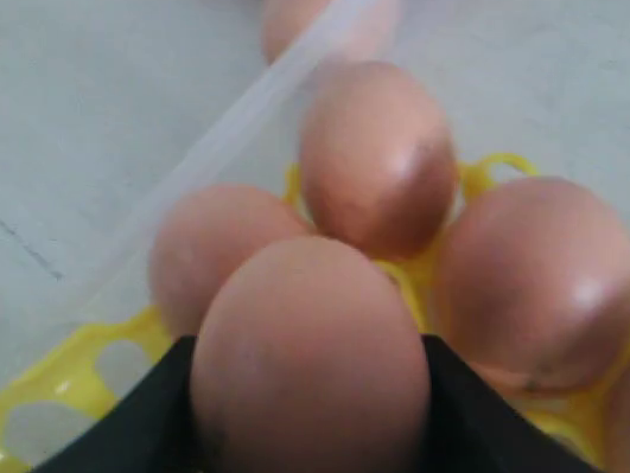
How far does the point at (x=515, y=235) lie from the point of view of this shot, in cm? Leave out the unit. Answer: 13.6
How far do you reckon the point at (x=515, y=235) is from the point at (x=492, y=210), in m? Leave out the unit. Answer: 0.010
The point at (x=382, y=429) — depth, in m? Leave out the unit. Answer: 0.091
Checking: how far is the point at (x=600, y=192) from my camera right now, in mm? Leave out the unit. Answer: 200
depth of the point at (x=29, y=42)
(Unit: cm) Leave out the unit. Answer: 27.0
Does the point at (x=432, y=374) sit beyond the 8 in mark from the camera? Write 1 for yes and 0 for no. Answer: 0
